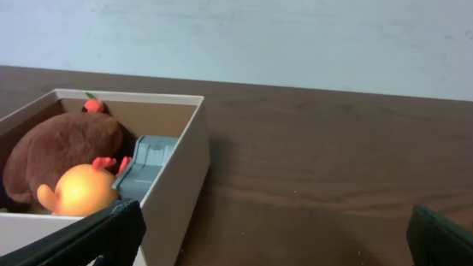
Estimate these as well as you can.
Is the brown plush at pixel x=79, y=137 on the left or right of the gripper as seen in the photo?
left
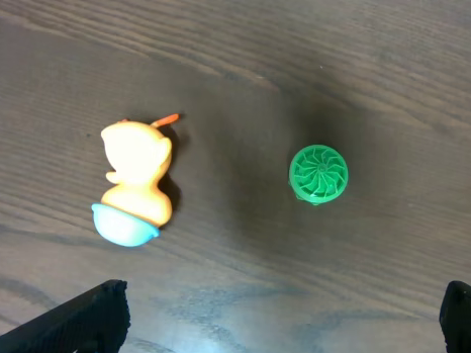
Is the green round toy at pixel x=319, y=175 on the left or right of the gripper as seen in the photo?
right
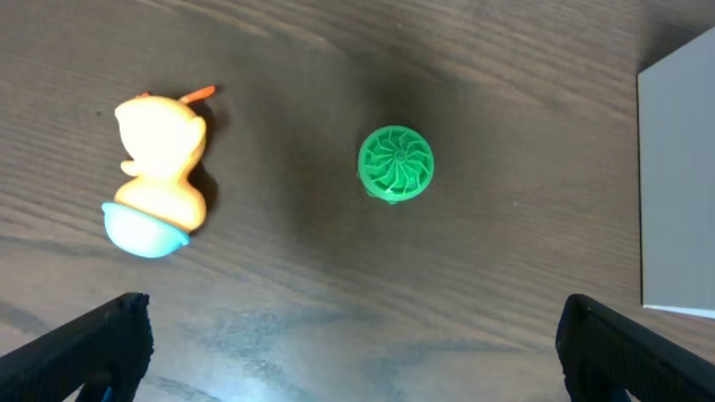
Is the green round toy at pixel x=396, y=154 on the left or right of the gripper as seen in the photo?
right
